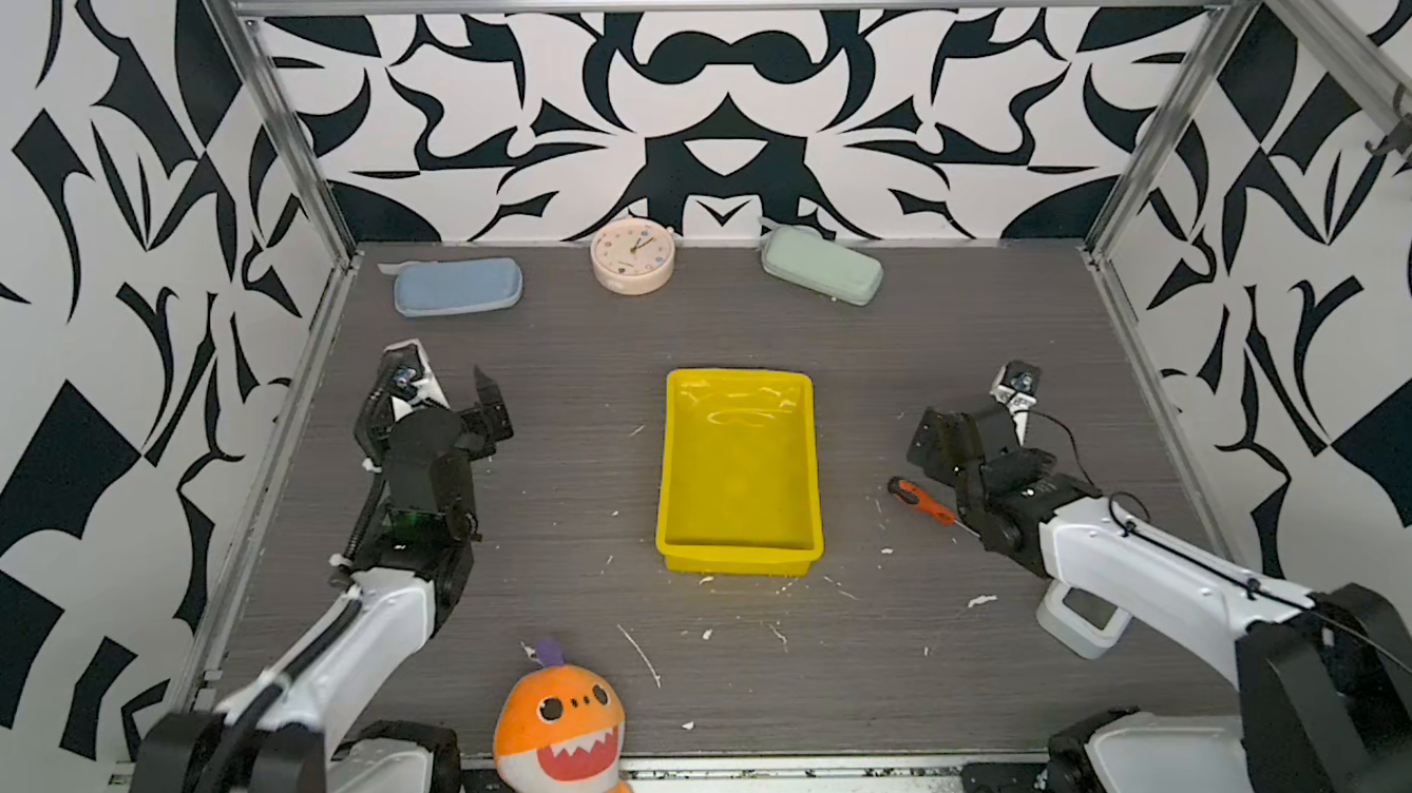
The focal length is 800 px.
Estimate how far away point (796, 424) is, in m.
0.984
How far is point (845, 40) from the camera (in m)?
1.029
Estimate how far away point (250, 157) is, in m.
1.048
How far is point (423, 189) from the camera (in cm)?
119.9
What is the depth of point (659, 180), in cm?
119.1
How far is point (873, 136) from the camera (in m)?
1.141
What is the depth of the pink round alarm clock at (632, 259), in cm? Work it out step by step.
Physical size: about 13.1 cm
Edges: (588, 259), (676, 259)
Apparent size = 676 - 588 = 88 px
Depth = focal length * physical size / apparent size = 800 * 13.1 / 88 = 119.1 cm
